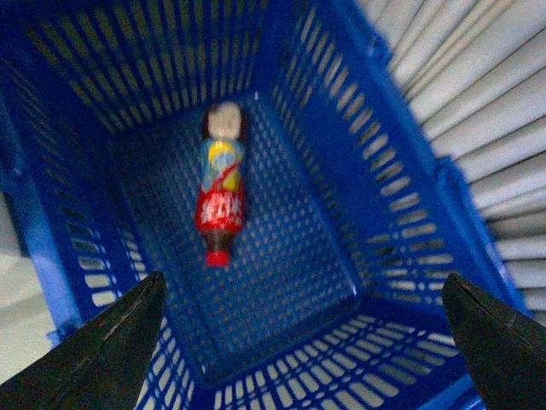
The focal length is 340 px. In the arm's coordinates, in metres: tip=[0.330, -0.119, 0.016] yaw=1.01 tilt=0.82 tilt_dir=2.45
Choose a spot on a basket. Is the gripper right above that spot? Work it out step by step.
Basket: at (366, 196)
Going straight down, the gripper lands at: (236, 304)
Offset right in the picture ≈ 0.138 m
Offset up in the picture ≈ 0.119 m
Picture right, in the arm's axes = (cos(yaw), sin(yaw)) = (cos(1.01), sin(1.01)) = (0.532, 0.847)
Picture up, in the arm's axes = (-sin(yaw), cos(yaw)) = (-0.847, 0.532)
Move = offset right · picture right + offset up · picture up = 0.138 · (0.532, 0.847) + 0.119 · (-0.847, 0.532) = (-0.027, 0.180) m
Goal = tip + move = (0.330, -0.119) + (-0.027, 0.180) = (0.303, 0.061) m
Distance to move = √((-0.027)² + 0.180²) = 0.182 m
Lined up (within 0.02 m)? 0.182 ≥ 0.02, so no
